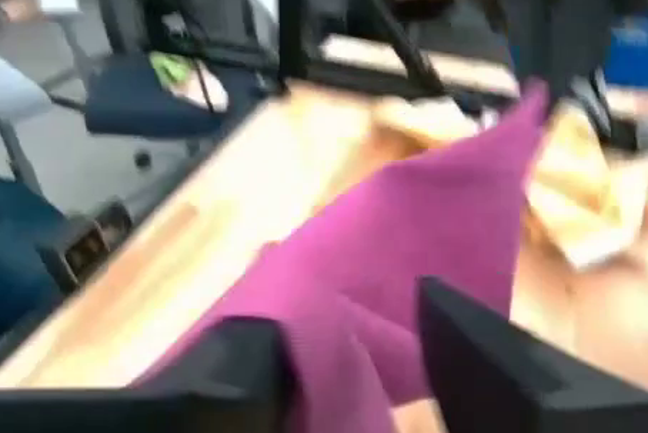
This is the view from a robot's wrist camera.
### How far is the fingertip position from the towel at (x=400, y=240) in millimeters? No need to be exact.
39 mm.

